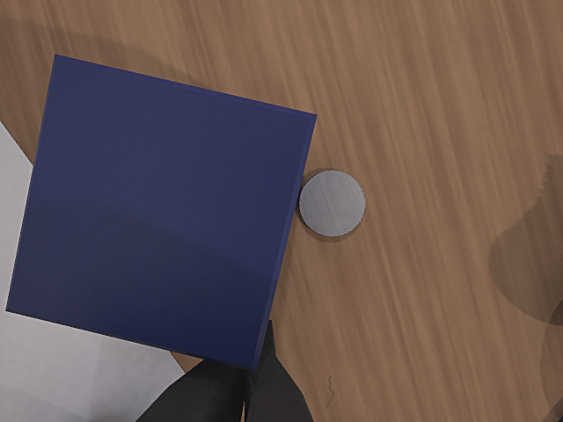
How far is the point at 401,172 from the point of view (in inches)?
5.47

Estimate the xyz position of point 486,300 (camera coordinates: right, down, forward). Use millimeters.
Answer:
(69, 30, 141)

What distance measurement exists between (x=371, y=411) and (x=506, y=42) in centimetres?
13.1

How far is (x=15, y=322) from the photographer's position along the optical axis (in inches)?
5.74

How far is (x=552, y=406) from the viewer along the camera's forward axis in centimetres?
14.2

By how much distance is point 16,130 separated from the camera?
0.467 feet

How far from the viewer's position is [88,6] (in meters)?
0.139

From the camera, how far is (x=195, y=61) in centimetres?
13.9

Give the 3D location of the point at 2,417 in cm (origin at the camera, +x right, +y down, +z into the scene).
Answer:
(-10.0, 7.4, 14.8)

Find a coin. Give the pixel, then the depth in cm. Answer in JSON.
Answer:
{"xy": [332, 203], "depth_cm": 13.8}

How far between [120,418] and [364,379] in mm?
87

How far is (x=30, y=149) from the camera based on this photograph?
0.142 m

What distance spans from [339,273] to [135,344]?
2.95 inches

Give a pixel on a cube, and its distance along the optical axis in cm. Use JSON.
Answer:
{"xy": [158, 212], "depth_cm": 8.6}

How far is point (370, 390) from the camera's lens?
14.4 centimetres

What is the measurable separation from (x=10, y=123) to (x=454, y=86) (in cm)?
15.0
